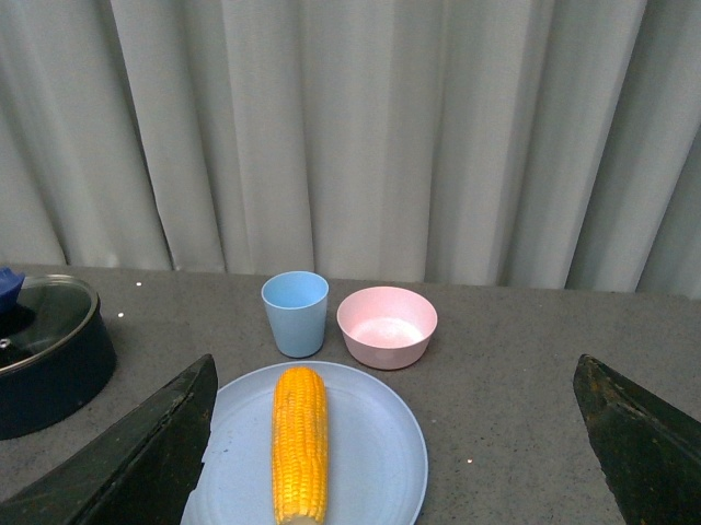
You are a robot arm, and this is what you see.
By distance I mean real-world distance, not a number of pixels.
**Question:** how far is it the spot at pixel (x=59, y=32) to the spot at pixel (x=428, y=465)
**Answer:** 63.5 cm

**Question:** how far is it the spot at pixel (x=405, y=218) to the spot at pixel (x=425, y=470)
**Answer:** 35.4 cm

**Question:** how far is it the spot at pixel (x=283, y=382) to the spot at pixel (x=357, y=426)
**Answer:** 8.6 cm

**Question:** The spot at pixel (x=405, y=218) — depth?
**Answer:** 62.3 cm

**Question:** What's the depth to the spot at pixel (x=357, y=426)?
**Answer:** 43.1 cm

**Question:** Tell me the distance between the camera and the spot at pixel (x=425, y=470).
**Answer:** 36.5 cm

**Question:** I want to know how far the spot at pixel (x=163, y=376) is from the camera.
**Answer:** 50.4 cm

